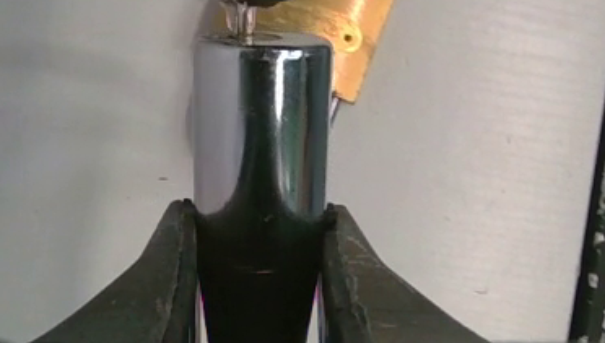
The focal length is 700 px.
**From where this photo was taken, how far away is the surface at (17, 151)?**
about 28.8 centimetres

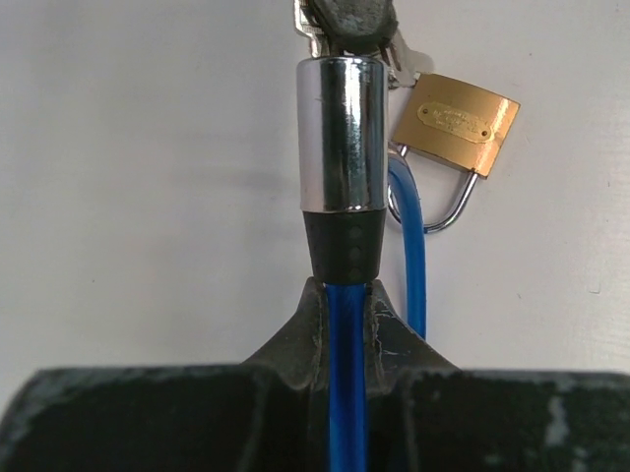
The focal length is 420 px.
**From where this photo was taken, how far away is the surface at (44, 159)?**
about 39.1 centimetres

